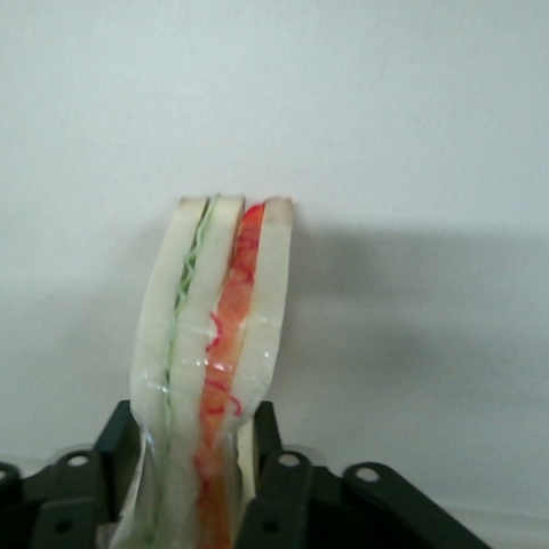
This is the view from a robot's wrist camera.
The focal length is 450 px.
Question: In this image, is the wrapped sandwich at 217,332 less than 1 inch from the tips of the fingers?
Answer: No.

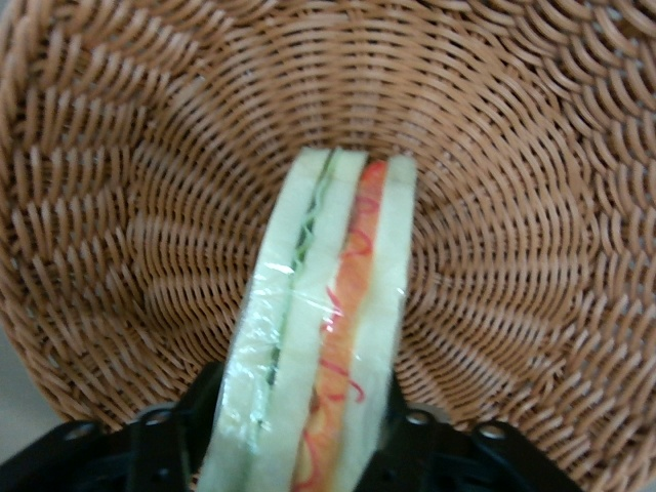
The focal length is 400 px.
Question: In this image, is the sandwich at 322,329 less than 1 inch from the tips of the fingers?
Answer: No.

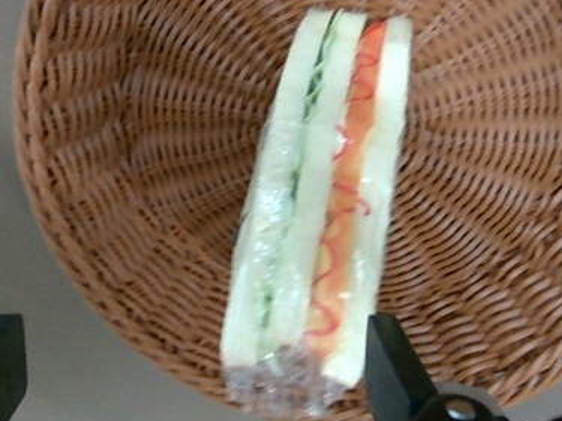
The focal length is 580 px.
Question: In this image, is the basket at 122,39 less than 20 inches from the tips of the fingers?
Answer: Yes.

